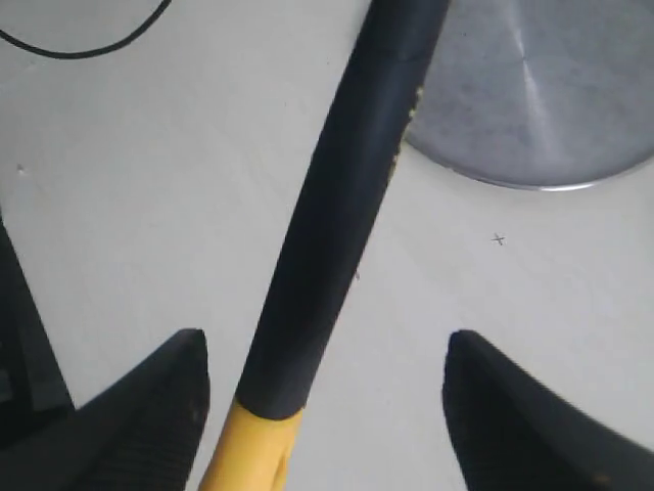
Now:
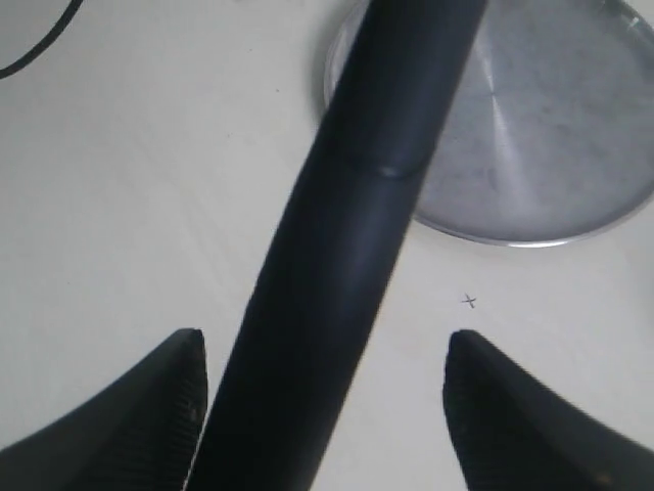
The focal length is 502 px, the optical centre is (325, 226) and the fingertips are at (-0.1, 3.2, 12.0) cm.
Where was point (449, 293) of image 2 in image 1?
[479, 232]
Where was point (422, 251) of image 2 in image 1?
[459, 197]
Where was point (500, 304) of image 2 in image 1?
[526, 241]
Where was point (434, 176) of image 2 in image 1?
[469, 132]
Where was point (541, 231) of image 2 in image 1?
[566, 178]
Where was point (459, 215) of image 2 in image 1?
[493, 166]
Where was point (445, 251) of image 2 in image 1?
[479, 197]
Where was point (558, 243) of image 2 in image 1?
[582, 187]
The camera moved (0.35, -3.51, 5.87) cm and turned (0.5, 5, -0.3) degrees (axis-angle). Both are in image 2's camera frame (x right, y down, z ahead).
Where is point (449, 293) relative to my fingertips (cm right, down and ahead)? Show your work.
Match in image 1: (479, 232)
Lens distortion: small
Without the rotation = (479, 232) rotated by (-0.5, -5, 0.3) degrees = (432, 237)
Disparity in y = 237 − 293 = -56 px
Pixels from centre = 237 − 226 = 11 px
Depth = (focal length × move down − pixels from centre × move ahead) / disparity = (502 × (-3.51) − 11 × 5.87) / (-56) = (-1762.02 − 64.57) / (-56) = -1826.59 / (-56) = 32.6 cm
Right of the camera = (x − centre x) × depth / focal length = (449 − 325) × 32.6 / 502 = 8.1 cm
Down from the camera = (y − centre y) × depth / focal length = (293 − 226) × 32.6 / 502 = 4.4 cm
Offset = (right, down, depth) − fingertips = (8.1, 4.4, 32.6) − (-0.1, 3.2, 12.0) = (8.2, 1.2, 20.6) cm
Between the fingers? no
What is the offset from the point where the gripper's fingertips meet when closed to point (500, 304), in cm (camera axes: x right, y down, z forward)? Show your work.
Match in image 1: (526, 241)
Lens distortion: small
Without the rotation = (526, 241) rotated by (-0.5, -5, 0.3) degrees = (477, 246)
Disparity in y = 246 − 304 = -58 px
Pixels from centre = 246 − 226 = 20 px
Depth = (focal length × move down − pixels from centre × move ahead) / disparity = (502 × (-3.51) − 20 × 5.87) / (-58) = (-1762.02 − 117.4) / (-58) = -1879.42 / (-58) = 32.4 cm
Right of the camera = (x − centre x) × depth / focal length = (500 − 325) × 32.4 / 502 = 11.3 cm
Down from the camera = (y − centre y) × depth / focal length = (304 − 226) × 32.4 / 502 = 5.0 cm
Offset = (right, down, depth) − fingertips = (11.3, 5.0, 32.4) − (-0.1, 3.2, 12.0) = (11.4, 1.8, 20.4) cm
Between the fingers? no
